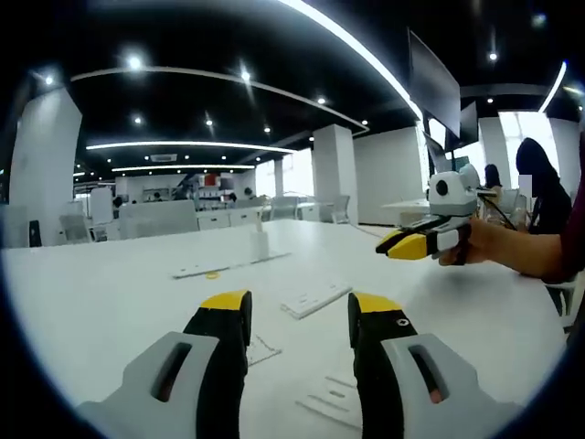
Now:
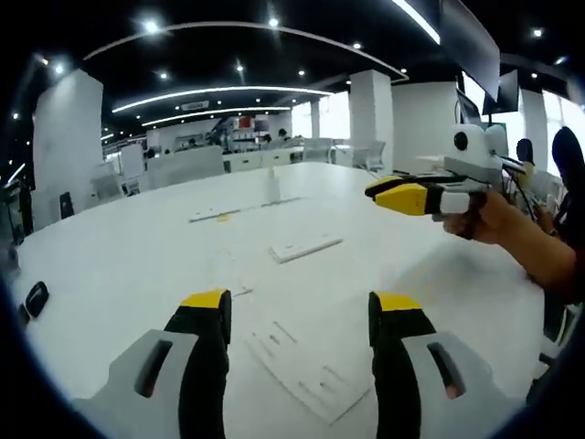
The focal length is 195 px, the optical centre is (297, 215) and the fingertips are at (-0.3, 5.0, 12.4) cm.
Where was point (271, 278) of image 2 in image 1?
[297, 335]
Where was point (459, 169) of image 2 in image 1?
[443, 211]
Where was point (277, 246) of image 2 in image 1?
[289, 302]
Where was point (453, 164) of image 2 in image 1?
[438, 208]
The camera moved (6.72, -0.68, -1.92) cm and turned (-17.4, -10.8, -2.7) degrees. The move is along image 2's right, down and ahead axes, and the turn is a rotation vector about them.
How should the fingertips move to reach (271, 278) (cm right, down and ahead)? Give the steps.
Same point in image 1: (297, 335)
Lens distortion: significant, but it mostly cancels in the depth
Without the rotation = (297, 335) rotated by (17.4, 10.8, 2.7) degrees = (328, 266)
Parallax in x = 328 - 271 = 57 px
Pixels from centre = 328 - 297 = 31 px
Depth = (focal length * move right - pixels from centre * move ahead) / parallax = (195 * 6.72 - 31 * (-1.92)) / 57 = (1310.4 - (-59.52)) / 57 = 1369.92 / 57 = 24.0 cm
Right of the camera ~ -3.3 cm
Down from the camera ~ 8.2 cm
Offset = (right, down, depth) - fingertips = (-3.3, 8.2, 24.0) - (-0.3, 5.0, 12.4) = (-3.0, 3.2, 11.6) cm
Would the fingertips close on that exact spot? no
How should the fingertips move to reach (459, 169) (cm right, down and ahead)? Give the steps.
Same point in image 1: (443, 211)
Lens distortion: too large to triangulate
Estimated depth ~ 17.2 cm
Right of the camera ~ 19.9 cm
Down from the camera ~ -5.6 cm
Offset = (right, down, depth) - fingertips = (19.9, -5.6, 17.2) - (-0.3, 5.0, 12.4) = (20.2, -10.6, 4.8) cm
Would the fingertips close on that exact spot? no
